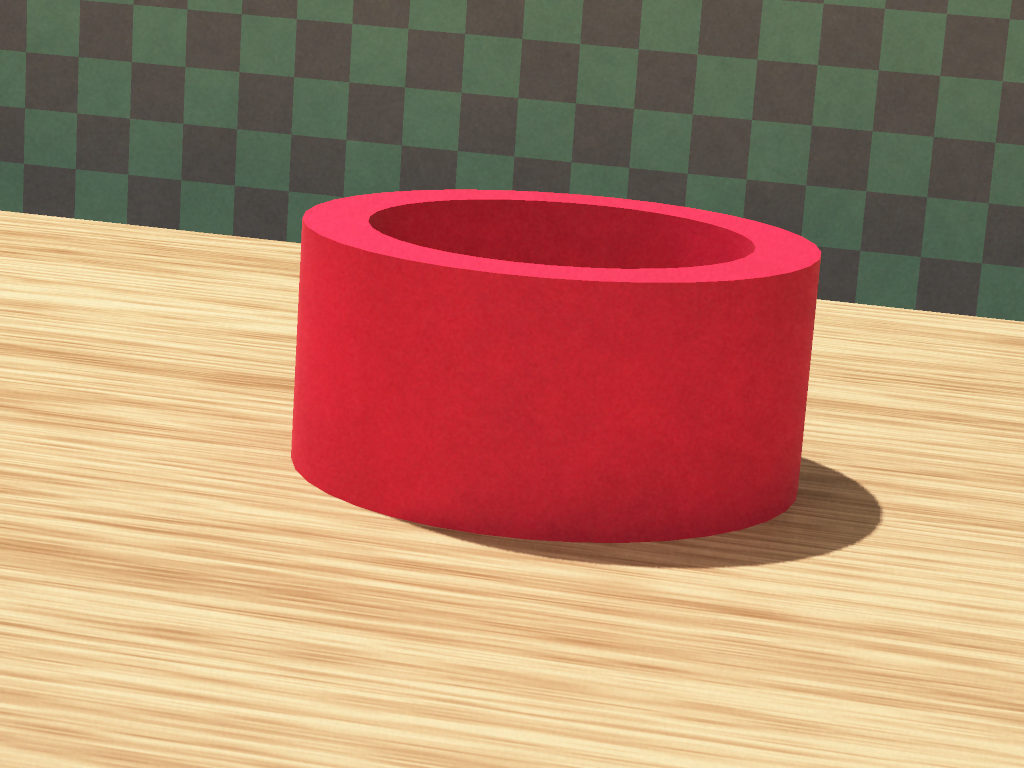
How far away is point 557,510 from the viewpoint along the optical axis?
0.429 metres

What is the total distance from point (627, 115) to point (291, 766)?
1.639 ft

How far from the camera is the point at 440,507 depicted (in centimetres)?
43.3

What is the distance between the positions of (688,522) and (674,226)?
84mm

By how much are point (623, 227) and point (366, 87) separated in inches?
12.82

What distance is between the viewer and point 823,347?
2.010ft

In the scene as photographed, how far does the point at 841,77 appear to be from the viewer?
0.776 m

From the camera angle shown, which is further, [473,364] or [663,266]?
[663,266]

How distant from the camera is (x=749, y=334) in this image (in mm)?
435

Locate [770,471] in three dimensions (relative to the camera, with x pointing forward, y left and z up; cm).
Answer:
(44.9, -4.9, -1.6)

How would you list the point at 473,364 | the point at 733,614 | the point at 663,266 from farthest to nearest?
1. the point at 663,266
2. the point at 473,364
3. the point at 733,614

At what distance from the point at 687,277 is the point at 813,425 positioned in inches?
4.35

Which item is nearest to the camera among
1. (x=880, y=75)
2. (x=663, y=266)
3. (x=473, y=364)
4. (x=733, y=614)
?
(x=733, y=614)

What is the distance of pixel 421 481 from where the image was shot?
43.4cm

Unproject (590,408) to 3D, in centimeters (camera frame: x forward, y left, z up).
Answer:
(42.5, -1.4, -0.4)

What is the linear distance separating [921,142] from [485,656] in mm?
446

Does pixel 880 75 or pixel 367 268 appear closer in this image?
pixel 367 268

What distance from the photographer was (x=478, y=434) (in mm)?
427

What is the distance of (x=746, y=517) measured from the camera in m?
0.446

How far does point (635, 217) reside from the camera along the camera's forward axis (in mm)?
502

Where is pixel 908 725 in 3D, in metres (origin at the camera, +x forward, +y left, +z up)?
(0.351, -0.058, -0.050)

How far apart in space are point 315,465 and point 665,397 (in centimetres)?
7.1
